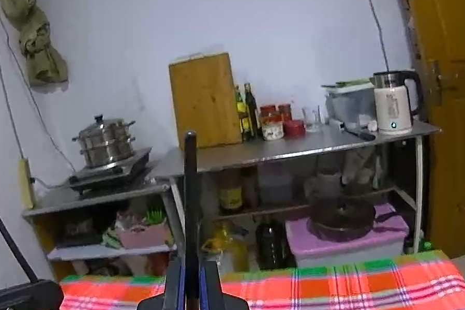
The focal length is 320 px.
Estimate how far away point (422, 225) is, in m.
1.18
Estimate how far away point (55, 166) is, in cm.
164.3
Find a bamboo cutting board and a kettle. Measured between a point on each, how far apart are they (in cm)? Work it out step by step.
Bamboo cutting board: at (200, 83), depth ~ 148.9 cm
Kettle: at (393, 111), depth ~ 98.0 cm
Gap across the image ~ 73.7 cm
Depth gap = 148.9 - 98.0 = 50.9 cm
Straight-line distance = sqrt(gap across the image**2 + depth gap**2) = sqrt(73.7**2 + 50.9**2) = 89.6 cm
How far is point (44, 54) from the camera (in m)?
1.50
